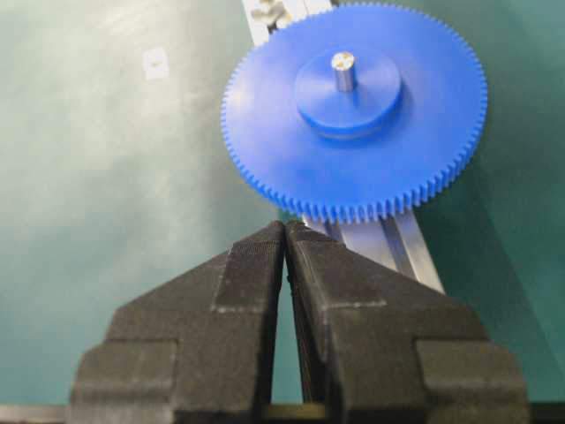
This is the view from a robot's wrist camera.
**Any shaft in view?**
Yes.

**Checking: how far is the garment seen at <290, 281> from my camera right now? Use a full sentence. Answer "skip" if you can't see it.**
skip

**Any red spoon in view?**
No.

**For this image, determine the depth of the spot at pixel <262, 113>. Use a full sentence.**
The scene depth at the spot at pixel <262, 113> is 31.0 cm.

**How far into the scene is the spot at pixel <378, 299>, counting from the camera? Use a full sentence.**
Seen from the camera, the spot at pixel <378, 299> lies at a depth of 9.9 cm.

